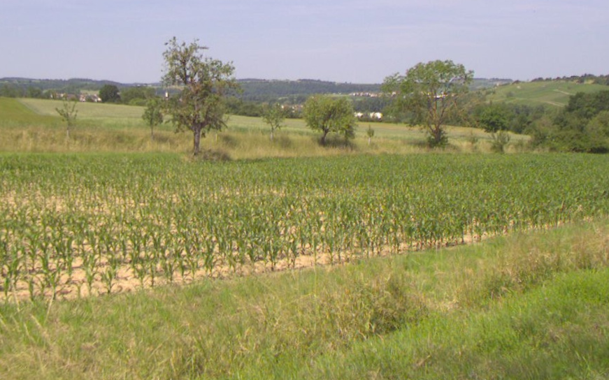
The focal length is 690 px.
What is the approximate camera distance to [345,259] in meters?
12.6

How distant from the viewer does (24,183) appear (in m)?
19.2

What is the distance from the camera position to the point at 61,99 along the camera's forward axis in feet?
150

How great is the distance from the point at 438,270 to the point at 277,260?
2.60 metres

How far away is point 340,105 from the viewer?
7378 cm

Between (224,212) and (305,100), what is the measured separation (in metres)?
59.3

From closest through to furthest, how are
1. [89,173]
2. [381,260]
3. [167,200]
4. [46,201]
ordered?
1. [381,260]
2. [46,201]
3. [167,200]
4. [89,173]

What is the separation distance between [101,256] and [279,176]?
16.5 metres

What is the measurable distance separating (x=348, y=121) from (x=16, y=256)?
210ft

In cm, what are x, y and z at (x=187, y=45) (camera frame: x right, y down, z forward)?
(-649, -769, 3746)

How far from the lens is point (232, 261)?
34.3 ft

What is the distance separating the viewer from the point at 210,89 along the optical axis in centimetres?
3962

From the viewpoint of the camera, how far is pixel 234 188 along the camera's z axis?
868 inches

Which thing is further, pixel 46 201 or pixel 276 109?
pixel 276 109

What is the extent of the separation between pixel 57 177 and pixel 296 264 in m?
12.0

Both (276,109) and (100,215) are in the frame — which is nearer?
(100,215)

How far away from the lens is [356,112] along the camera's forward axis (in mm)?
73347

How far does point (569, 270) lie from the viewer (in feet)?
29.6

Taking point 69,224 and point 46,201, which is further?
point 46,201

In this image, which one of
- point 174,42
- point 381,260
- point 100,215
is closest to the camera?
point 381,260

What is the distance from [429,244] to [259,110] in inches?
2101

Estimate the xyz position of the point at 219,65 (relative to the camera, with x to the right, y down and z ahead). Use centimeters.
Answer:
(-486, -683, 3886)

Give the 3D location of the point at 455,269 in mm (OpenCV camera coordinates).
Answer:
(2377, 1220, 11702)
